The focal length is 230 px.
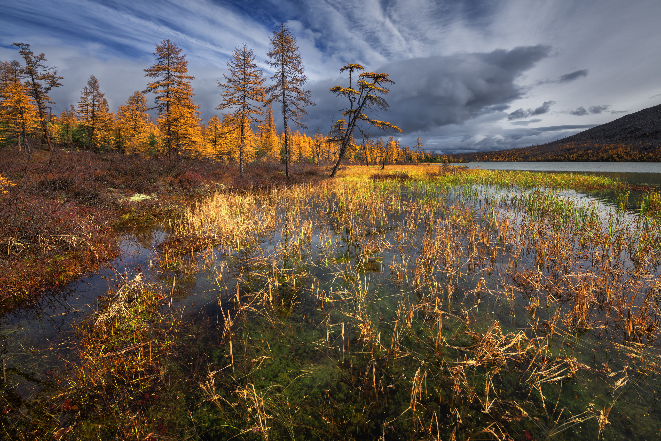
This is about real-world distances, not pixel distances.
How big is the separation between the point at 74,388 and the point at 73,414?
36 cm

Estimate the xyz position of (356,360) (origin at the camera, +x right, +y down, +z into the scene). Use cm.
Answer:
(35, 186, 307)

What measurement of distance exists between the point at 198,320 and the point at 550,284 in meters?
6.45

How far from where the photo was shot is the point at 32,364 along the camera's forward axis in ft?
9.20

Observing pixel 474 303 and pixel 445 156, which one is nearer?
pixel 474 303

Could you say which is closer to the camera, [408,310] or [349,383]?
[349,383]

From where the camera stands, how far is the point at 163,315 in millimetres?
3859

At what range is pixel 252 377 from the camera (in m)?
2.83

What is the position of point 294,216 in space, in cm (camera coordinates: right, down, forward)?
(-159, -18, 1027)

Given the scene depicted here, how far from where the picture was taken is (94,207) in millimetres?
8945

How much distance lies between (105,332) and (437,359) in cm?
459

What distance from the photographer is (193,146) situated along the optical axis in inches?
1524

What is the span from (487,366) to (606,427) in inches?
38.6

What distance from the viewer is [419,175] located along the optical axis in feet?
80.2

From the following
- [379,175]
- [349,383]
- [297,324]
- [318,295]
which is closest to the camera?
[349,383]

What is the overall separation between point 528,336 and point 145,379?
16.8 ft

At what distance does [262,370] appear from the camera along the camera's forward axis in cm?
293

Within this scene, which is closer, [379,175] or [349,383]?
[349,383]

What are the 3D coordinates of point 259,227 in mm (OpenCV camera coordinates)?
(-2555, 251, 8336)

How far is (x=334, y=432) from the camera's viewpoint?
2281 millimetres

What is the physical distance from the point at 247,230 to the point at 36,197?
6060 mm

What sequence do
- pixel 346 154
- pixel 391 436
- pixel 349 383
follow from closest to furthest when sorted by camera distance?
pixel 391 436 → pixel 349 383 → pixel 346 154

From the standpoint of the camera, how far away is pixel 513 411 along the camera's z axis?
2365 millimetres
